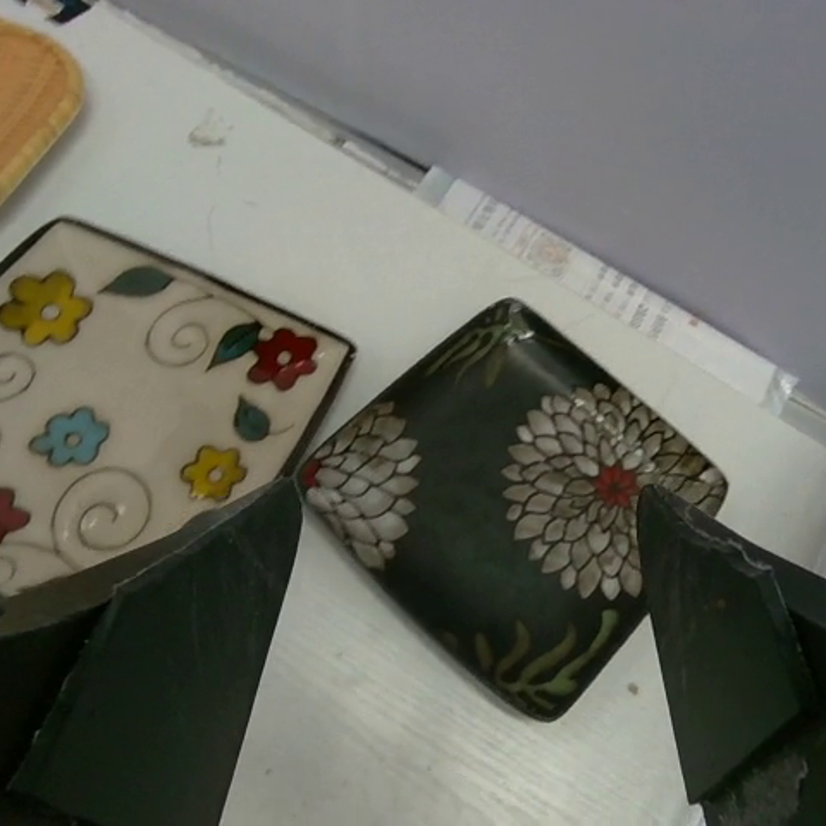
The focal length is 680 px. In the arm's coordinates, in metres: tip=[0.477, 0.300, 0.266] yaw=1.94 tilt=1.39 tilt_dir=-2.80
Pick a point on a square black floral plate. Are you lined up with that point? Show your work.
Square black floral plate: pixel (484, 486)
Spot straight below the gripper: (403, 667)
Offset right in the picture ≈ 0.040 m
Offset up in the picture ≈ 0.103 m
Picture right, in the arm's axes = (cos(yaw), sin(yaw)) = (cos(1.94), sin(1.94)) = (-0.361, 0.933)
Picture up, in the arm's axes = (-sin(yaw), cos(yaw)) = (-0.933, -0.361)
Move = offset right × picture right + offset up × picture up = 0.040 × (-0.361, 0.933) + 0.103 × (-0.933, -0.361) = (-0.111, 0.000) m
Target = tip + move = (0.477, 0.300) + (-0.111, 0.000) = (0.366, 0.300) m
Distance to move = √((-0.111)² + 0.000²) = 0.111 m
Lined up (within 0.02 m)? 0.111 ≥ 0.02, so no
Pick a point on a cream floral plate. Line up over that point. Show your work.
Cream floral plate: pixel (124, 391)
Spot straight below the gripper: (403, 667)
Offset right in the picture ≈ -0.172 m
Offset up in the picture ≈ 0.142 m
Picture right, in the arm's axes = (cos(yaw), sin(yaw)) = (cos(1.94), sin(1.94)) = (-0.361, 0.933)
Picture up, in the arm's axes = (-sin(yaw), cos(yaw)) = (-0.933, -0.361)
Move = offset right × picture right + offset up × picture up = -0.172 × (-0.361, 0.933) + 0.142 × (-0.933, -0.361) = (-0.070, -0.212) m
Target = tip + move = (0.477, 0.300) + (-0.070, -0.212) = (0.407, 0.088) m
Distance to move = √((-0.070)² + (-0.212)²) = 0.223 m
Already lined up (within 0.02 m)? 0.223 ≥ 0.02, so no
